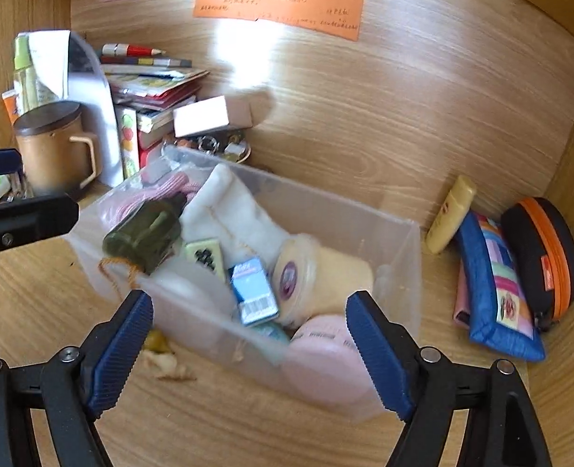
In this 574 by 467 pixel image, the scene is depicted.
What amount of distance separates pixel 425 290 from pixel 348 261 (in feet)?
0.493

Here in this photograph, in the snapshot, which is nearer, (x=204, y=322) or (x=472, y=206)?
(x=204, y=322)

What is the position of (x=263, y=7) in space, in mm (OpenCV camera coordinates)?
(-17, -262, 265)

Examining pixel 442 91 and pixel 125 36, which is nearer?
pixel 442 91

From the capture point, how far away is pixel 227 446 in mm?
154

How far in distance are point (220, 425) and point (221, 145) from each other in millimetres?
289

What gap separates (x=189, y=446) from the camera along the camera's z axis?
148mm

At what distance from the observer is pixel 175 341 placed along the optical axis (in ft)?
0.672

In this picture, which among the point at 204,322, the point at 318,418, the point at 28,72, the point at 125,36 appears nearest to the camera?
the point at 204,322

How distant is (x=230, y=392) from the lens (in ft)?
0.611

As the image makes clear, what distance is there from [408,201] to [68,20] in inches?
24.54

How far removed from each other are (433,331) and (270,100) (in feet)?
1.067

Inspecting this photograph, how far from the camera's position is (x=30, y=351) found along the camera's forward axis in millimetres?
152

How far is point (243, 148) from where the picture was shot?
0.331 m

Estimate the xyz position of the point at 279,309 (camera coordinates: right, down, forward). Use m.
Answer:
(-0.005, 0.056, 0.211)

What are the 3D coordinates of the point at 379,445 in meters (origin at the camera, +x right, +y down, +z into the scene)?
(0.076, 0.159, 0.169)

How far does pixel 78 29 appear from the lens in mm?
305

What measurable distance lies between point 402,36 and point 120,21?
0.393 metres

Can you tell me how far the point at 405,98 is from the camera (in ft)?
0.967

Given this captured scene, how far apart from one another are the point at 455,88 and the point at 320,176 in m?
0.214

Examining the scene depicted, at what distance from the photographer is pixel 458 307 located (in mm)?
272

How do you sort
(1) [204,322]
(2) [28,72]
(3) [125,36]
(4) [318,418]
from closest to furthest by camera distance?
1. (1) [204,322]
2. (4) [318,418]
3. (2) [28,72]
4. (3) [125,36]

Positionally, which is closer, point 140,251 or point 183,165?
point 140,251
